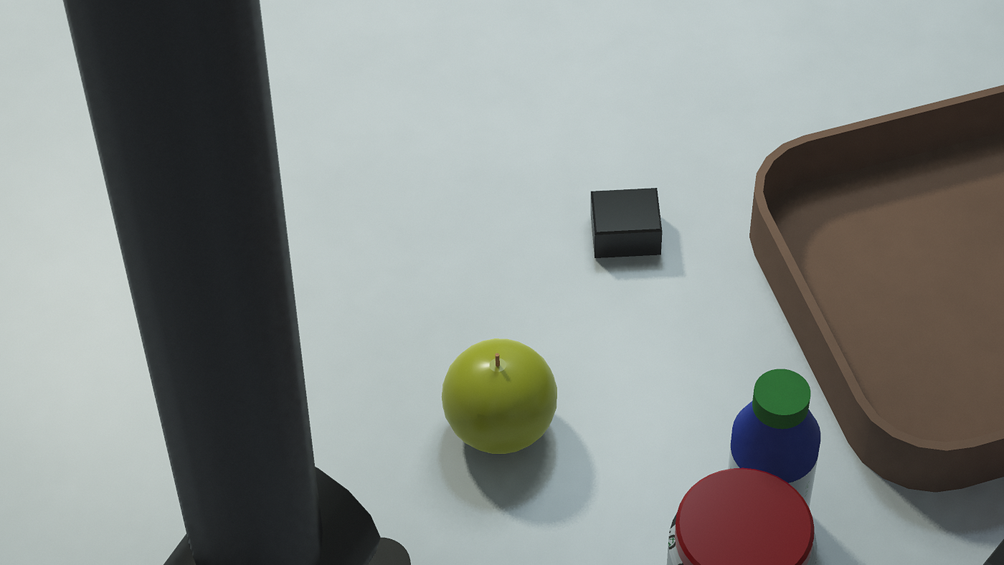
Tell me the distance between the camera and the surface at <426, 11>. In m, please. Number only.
1.411

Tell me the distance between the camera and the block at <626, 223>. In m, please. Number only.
1.248

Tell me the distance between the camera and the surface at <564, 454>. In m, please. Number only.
1.172

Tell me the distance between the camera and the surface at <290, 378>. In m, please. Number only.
0.794

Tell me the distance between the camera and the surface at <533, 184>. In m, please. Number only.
1.305

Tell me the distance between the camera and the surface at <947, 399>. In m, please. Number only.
1.184

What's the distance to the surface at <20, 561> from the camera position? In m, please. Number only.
1.138

